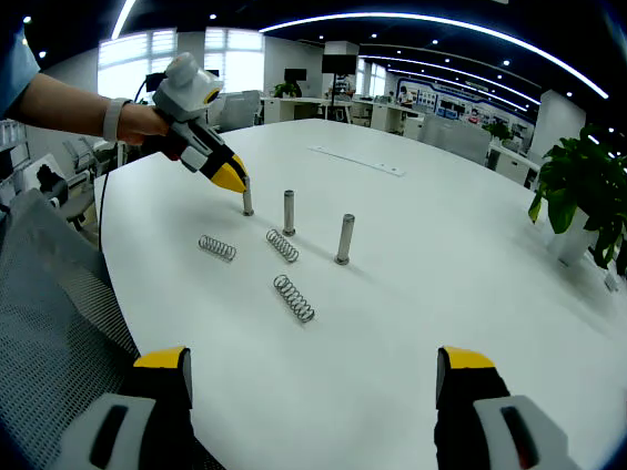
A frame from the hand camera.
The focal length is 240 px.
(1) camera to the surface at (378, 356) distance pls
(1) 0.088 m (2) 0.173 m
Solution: 2
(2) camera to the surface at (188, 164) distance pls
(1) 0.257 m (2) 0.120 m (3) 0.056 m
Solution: 1
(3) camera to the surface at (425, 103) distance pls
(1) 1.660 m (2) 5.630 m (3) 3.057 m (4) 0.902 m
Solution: 2
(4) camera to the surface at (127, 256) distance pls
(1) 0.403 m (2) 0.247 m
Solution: 2
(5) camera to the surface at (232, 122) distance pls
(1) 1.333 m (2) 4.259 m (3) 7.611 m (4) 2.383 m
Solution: 4
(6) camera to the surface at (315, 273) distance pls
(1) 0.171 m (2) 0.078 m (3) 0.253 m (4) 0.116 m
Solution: 3
